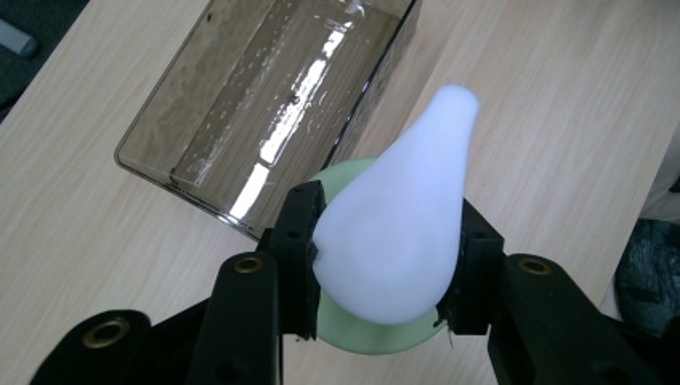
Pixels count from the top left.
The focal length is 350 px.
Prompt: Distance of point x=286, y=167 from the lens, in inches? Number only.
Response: 13.2

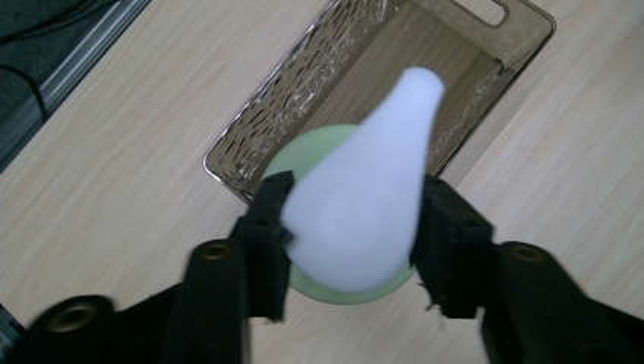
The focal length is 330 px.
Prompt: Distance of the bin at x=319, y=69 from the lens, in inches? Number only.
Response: 13.1

